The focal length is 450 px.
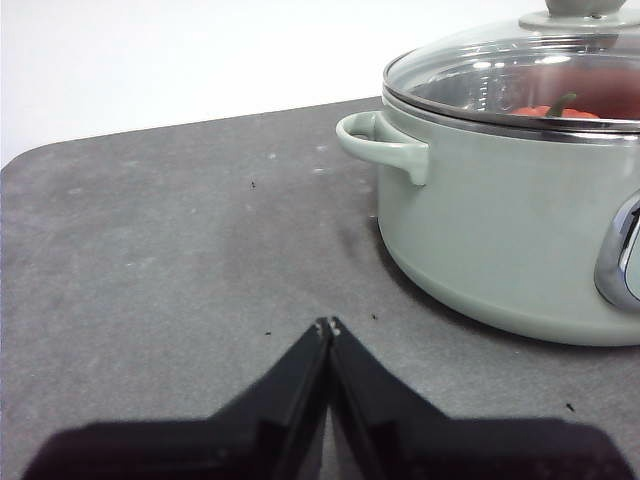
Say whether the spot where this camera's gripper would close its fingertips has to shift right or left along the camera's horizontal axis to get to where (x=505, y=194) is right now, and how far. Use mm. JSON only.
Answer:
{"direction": "right", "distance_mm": 87}

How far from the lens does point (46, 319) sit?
0.344 meters

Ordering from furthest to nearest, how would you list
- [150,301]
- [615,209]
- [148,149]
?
[148,149]
[150,301]
[615,209]

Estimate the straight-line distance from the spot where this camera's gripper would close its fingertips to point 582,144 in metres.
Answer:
0.144

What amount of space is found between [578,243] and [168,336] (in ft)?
0.847

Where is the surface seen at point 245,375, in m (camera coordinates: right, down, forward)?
(-0.050, 0.083, 0.280)

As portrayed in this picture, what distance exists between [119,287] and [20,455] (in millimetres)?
147

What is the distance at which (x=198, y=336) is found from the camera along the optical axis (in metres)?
0.313

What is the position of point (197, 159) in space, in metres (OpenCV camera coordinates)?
(-0.172, -0.108, 0.603)

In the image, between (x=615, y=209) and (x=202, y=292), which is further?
(x=202, y=292)

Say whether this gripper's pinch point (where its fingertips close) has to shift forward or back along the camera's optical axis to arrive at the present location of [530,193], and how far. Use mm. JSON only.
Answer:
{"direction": "forward", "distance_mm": 82}

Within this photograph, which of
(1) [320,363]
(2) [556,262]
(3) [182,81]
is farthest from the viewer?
(3) [182,81]

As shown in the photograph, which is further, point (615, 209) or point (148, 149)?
point (148, 149)

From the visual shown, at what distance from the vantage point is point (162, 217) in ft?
1.541

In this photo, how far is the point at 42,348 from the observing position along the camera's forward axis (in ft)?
1.041

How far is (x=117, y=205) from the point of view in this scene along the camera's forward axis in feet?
1.659

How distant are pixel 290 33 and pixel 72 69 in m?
0.334

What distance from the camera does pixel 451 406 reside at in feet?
0.809

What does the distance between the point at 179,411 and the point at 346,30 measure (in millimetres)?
661

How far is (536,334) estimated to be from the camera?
0.259m

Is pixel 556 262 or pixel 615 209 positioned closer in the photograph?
pixel 615 209

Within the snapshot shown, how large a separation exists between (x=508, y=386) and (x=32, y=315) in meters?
0.341

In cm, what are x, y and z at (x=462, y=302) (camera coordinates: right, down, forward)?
(8.1, 3.7, 27.4)

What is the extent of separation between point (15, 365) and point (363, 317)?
9.31 inches

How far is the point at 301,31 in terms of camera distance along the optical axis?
0.727 metres

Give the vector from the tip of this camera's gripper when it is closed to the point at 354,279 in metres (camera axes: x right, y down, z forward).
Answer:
(0.021, 0.003, 0.218)

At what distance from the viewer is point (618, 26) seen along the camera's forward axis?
0.803ft
